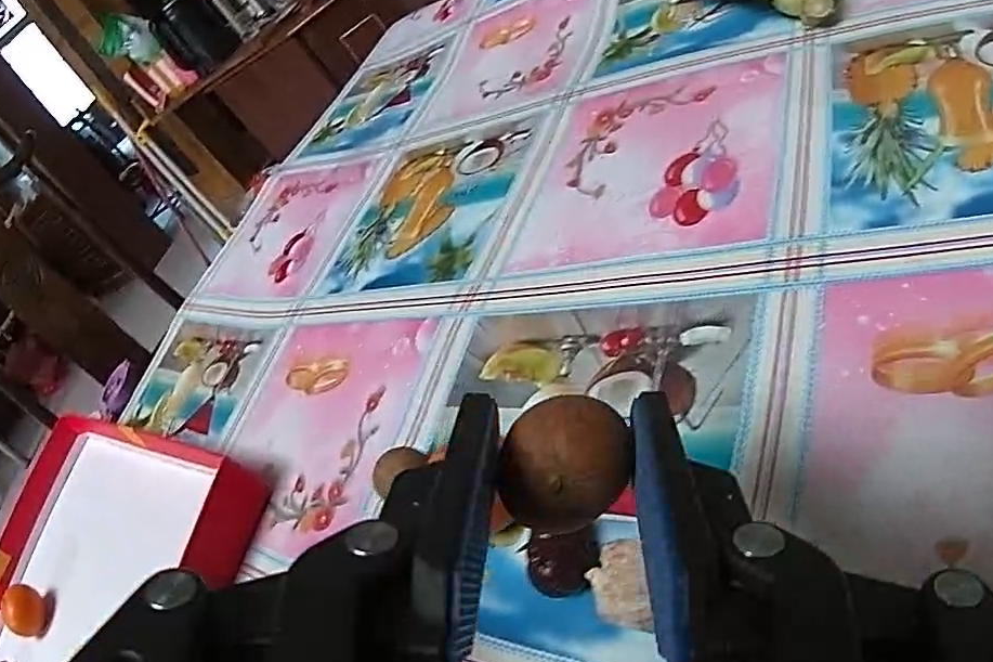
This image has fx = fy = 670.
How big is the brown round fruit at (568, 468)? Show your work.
Real size ≈ 2.2 cm
Edges: (515, 421), (609, 504)
Size in the image = √((609 − 515)² + (504 − 421)²) = 125 px
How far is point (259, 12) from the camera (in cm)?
166.0
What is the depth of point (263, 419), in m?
0.32
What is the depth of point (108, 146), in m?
3.25
